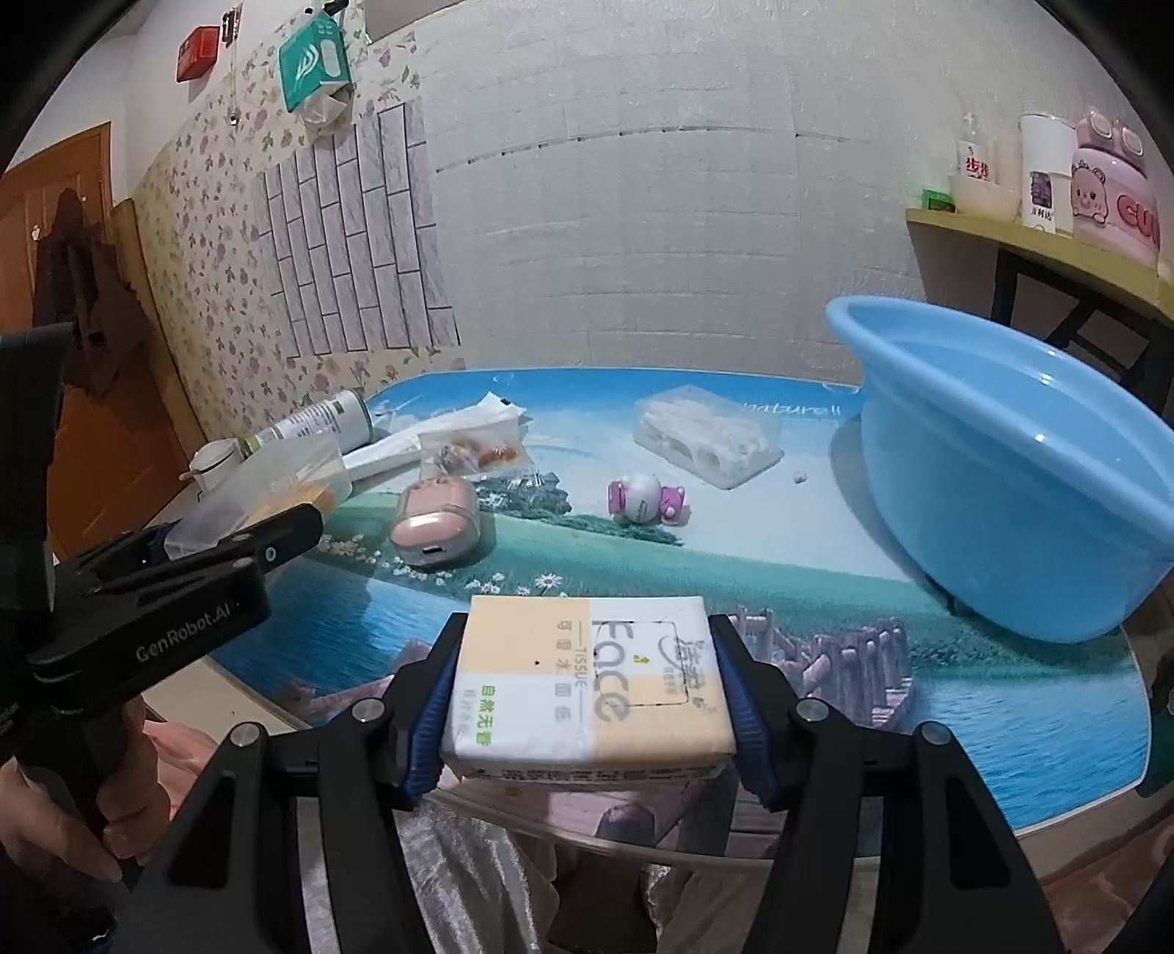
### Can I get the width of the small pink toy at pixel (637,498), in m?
0.022 metres

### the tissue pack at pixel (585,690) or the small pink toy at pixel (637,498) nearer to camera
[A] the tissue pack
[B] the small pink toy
A

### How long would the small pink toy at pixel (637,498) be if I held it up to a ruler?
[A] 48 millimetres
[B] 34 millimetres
B

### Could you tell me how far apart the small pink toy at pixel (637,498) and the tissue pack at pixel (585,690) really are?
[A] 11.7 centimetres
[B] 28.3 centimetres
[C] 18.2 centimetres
A

